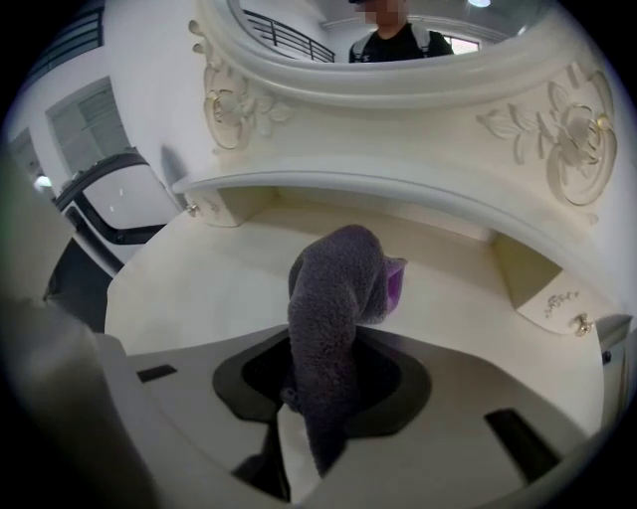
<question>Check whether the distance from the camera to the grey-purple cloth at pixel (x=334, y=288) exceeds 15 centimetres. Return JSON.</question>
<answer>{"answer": false}</answer>
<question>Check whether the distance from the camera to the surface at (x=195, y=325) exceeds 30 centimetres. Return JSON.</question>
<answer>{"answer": false}</answer>
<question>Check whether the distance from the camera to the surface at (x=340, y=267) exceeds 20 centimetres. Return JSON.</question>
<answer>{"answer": false}</answer>
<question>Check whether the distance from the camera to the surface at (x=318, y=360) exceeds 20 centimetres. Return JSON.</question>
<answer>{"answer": false}</answer>
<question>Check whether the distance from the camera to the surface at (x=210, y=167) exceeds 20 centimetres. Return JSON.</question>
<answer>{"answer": true}</answer>
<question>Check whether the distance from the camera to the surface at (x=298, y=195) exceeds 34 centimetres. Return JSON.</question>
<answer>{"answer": false}</answer>
